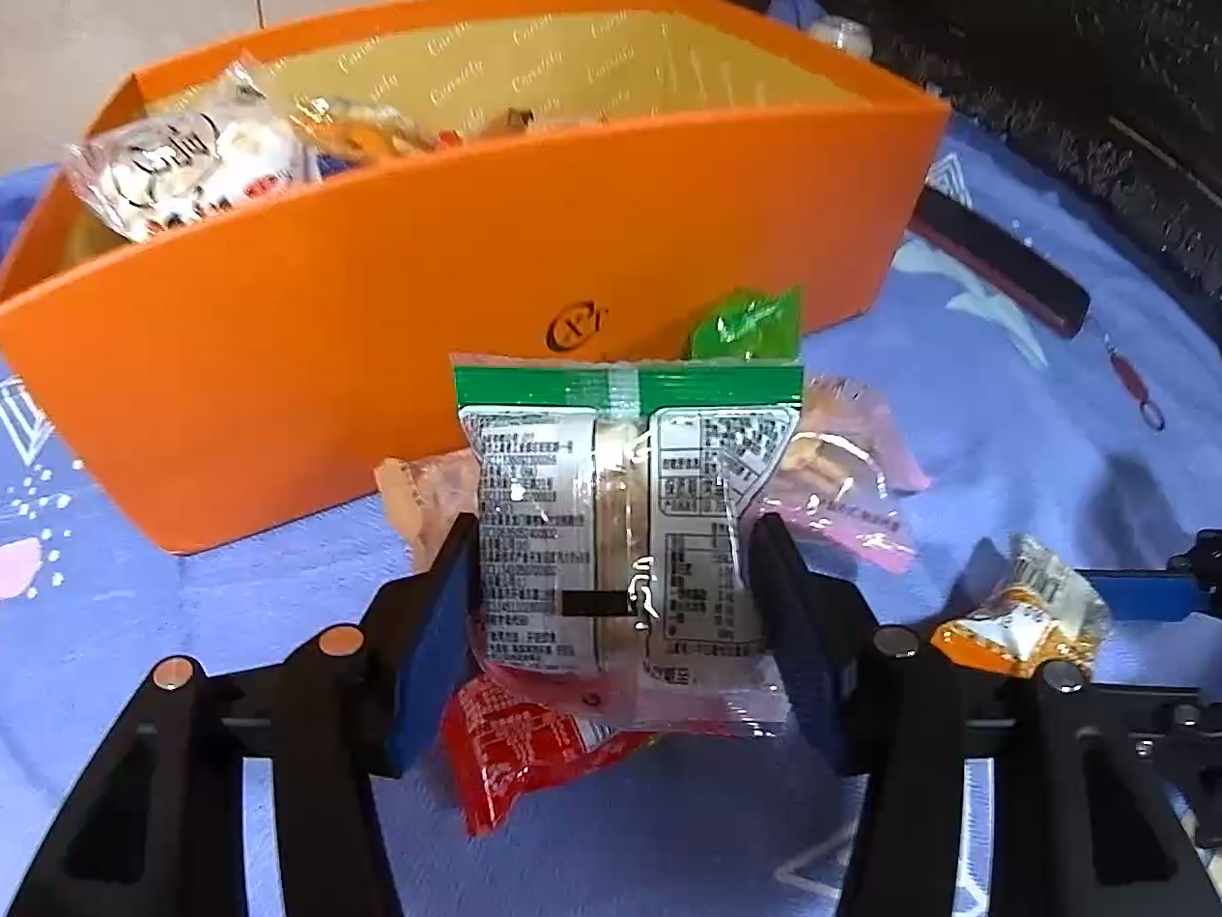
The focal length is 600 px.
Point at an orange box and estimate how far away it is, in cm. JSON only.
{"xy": [231, 369], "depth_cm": 12.9}
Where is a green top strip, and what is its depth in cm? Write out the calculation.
Position in the image: (752, 383)
Endpoints: (455, 390), (802, 386)
Size in pixels = sqrt((802 - 455)^2 + (390 - 386)^2) = 347 px
Real size ≈ 7.0 cm
Distance from the camera = focal length * real size / size in pixels = 600 * 7.0 / 347 = 12.1 cm
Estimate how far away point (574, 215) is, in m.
0.153
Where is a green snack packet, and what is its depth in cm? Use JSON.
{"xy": [752, 326], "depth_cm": 19.0}
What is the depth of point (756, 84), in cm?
30.2
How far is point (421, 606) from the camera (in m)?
0.087
